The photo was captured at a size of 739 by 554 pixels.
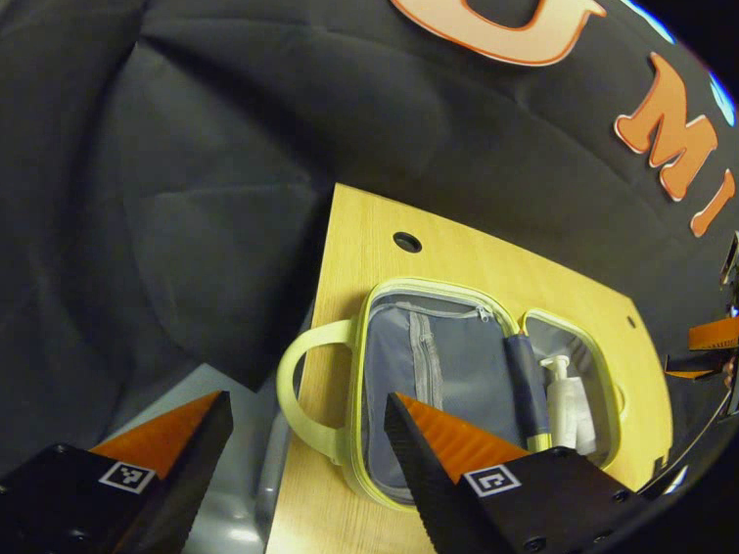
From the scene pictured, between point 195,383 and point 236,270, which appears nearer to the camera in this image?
point 236,270

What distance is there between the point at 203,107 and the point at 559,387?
2.496 ft

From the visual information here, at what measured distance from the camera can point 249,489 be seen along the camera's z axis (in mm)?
781

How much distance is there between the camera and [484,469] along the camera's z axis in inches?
3.01

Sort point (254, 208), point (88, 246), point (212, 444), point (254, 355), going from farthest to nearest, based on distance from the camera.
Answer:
point (254, 355), point (254, 208), point (88, 246), point (212, 444)

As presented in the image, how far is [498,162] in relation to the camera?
52.3 cm

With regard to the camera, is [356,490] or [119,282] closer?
[356,490]

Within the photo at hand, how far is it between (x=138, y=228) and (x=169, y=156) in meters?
0.171

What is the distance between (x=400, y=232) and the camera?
60.2cm

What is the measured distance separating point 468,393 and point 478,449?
268 mm

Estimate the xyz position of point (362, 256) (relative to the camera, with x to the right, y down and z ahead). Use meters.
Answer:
(-0.010, -0.036, 0.503)

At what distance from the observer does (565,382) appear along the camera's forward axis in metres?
0.396

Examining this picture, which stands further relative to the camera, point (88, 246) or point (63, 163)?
point (88, 246)

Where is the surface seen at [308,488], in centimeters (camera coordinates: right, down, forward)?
(-4.3, 21.9, 22.0)

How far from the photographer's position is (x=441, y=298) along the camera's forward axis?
41.3 cm

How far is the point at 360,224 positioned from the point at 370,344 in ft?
1.001

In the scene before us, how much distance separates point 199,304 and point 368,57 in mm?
714

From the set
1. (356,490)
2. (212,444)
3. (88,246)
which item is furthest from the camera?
(88,246)

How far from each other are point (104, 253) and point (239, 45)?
19.07 inches

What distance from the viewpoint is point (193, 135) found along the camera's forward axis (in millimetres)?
420

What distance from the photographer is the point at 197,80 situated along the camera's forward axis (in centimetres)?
35.2

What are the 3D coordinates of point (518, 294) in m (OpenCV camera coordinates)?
(0.321, 0.041, 0.618)

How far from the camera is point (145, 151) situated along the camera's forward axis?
1.243 ft
